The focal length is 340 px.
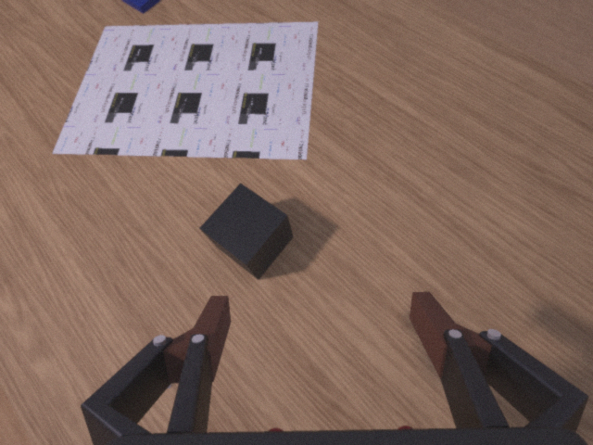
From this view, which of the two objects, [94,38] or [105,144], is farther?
[94,38]

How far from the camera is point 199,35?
0.454 metres

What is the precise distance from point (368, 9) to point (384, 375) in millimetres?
435

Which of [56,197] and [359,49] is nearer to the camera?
[56,197]

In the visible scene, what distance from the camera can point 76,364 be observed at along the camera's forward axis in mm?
303

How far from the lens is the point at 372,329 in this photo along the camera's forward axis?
0.294 meters

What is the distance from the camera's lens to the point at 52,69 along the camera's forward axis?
1.488 ft

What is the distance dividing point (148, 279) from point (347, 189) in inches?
8.43

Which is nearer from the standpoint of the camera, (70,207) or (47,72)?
(70,207)

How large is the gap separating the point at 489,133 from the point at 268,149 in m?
0.235

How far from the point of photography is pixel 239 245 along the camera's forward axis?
0.277m

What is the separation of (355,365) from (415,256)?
0.365 ft

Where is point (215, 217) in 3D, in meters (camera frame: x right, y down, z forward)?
(-0.068, -0.004, 0.289)

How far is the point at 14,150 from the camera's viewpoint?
0.405m

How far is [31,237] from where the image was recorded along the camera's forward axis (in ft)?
1.172

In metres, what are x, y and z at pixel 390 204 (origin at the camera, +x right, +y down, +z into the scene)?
(0.093, -0.018, 0.337)

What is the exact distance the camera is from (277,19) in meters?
0.454
